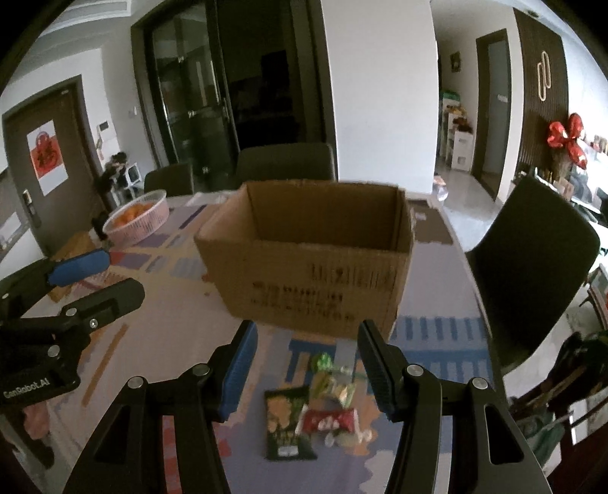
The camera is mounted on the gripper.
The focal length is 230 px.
(1) Who's closer to the camera, the red wrapper @ <331, 420> or pixel <277, 291>?
Solution: The red wrapper @ <331, 420>.
(2) Find the distance between pixel <311, 235> and the dark green snack packet @ <287, 424>.
Solution: Approx. 27.5 centimeters.
(3) The red wrapper @ <331, 420> and pixel <477, 408>: distance?
Solution: Approx. 19.1 centimeters.
(4) What distance is the dark green snack packet @ <287, 424> from the camera at?
Solution: Approx. 20.9 centimeters.
(5) What's the distance from my viewpoint to pixel <364, 340>?
Solution: Approx. 10.4 centimeters.
(6) Pixel <479, 148> and pixel <492, 210>: which of them is farther from the lens?
Solution: Pixel <479, 148>.
